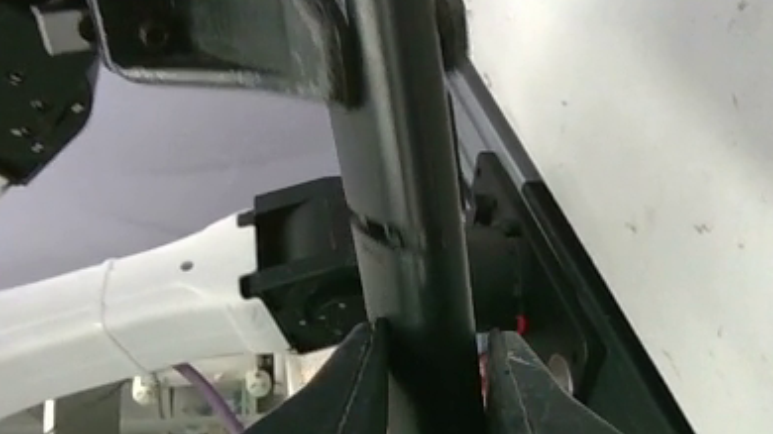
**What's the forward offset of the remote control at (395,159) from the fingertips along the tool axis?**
0.8 cm more.

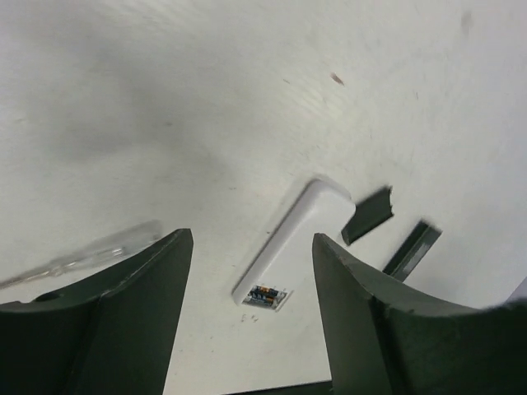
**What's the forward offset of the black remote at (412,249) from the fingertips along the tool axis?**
11.4 cm more.

